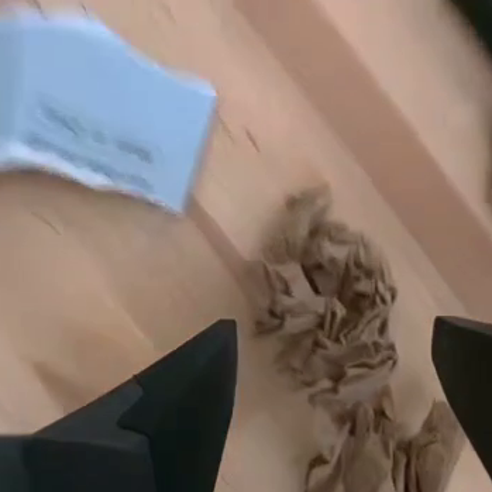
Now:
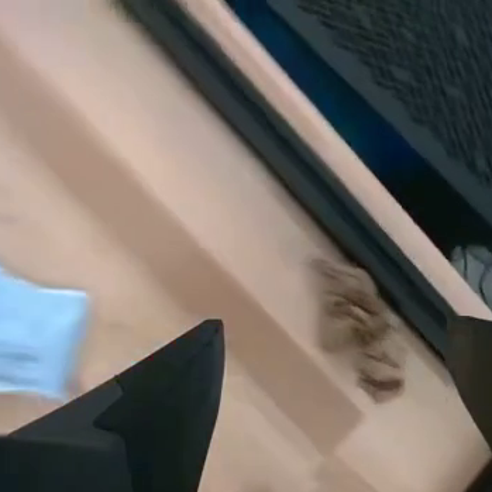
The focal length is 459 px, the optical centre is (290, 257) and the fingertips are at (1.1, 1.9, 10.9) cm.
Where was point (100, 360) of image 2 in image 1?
[225, 176]
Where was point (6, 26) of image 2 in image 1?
out of view
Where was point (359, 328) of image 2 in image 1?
out of view
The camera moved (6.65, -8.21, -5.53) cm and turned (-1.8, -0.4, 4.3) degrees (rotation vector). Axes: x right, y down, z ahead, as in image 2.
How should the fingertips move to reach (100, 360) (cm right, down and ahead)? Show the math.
Same point in image 1: (225, 176)
Lens distortion: small
Without the rotation = (225, 176) rotated by (1.8, 0.4, -4.3) degrees = (221, 166)
Disparity in y = 166 - 360 = -194 px
Pixels from centre = 166 - 257 = -91 px
Depth = (focal length * move down - pixels from centre * move ahead) / disparity = (459 * (-8.21) - (-91) * (-5.53)) / (-194) = (-3768.39 - 503.23) / (-194) = -4271.62 / (-194) = 22.0 cm
Right of the camera = (x - centre x) * depth / focal length = (100 - 290) * 22.0 / 459 = -9.1 cm
Down from the camera = (y - centre y) * depth / focal length = (360 - 257) * 22.0 / 459 = 4.9 cm
From the fingertips = (right, down, depth) - fingertips = (-9.1, 4.9, 22.0) - (1.1, 1.9, 10.9) = (-10.2, 3.0, 11.1) cm
Between the fingers? no
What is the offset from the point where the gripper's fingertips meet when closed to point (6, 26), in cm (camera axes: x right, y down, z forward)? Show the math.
Same point in image 1: out of view, so can't triangulate
Depth by eye ≈ 21.7 cm
Right of the camera ≈ -13.6 cm
Down from the camera ≈ -11.1 cm
From the fingertips = (right, down, depth) - fingertips = (-13.6, -11.1, 21.7) - (1.1, 1.9, 10.9) = (-14.7, -13.0, 10.8) cm
Between the fingers? no
